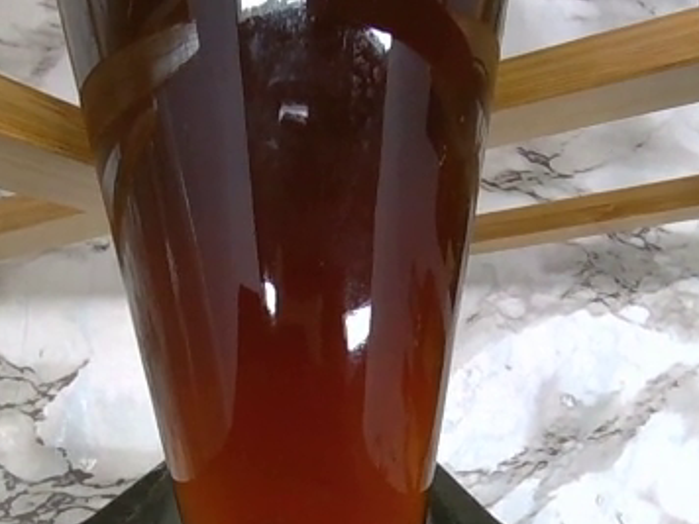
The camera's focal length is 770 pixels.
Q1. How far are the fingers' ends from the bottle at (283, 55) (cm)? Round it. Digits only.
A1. 9

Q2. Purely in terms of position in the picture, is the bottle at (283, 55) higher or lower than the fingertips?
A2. higher

